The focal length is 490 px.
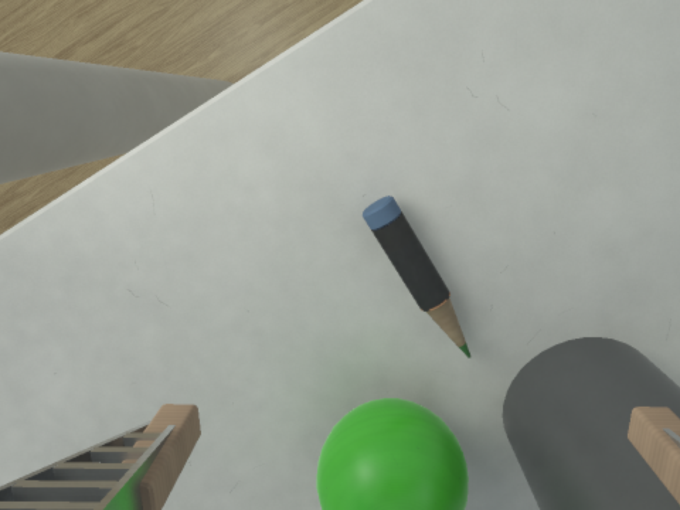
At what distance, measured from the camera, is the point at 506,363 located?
0.234 meters

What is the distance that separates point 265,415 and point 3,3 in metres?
1.044

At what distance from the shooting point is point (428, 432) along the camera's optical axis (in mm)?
199

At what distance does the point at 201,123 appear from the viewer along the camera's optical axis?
204mm

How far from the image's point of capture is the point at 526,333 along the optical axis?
9.01 inches

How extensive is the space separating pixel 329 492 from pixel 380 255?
101mm

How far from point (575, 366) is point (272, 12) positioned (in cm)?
89.1

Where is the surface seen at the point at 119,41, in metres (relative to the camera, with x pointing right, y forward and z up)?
(-0.415, 0.936, 0.402)

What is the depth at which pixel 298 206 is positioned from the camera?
21.3 cm

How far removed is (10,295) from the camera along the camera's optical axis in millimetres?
230

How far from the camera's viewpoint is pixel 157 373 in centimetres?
24.1

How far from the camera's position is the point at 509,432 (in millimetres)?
233

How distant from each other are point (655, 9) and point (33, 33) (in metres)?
1.074

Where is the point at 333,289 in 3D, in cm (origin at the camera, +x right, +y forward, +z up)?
(-0.3, 22.5, -1.6)

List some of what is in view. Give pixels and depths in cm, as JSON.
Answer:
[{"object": "marker", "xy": [414, 265], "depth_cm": 20.4}, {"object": "ball", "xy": [391, 461], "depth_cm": 18.8}]

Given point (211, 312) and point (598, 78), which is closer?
point (598, 78)
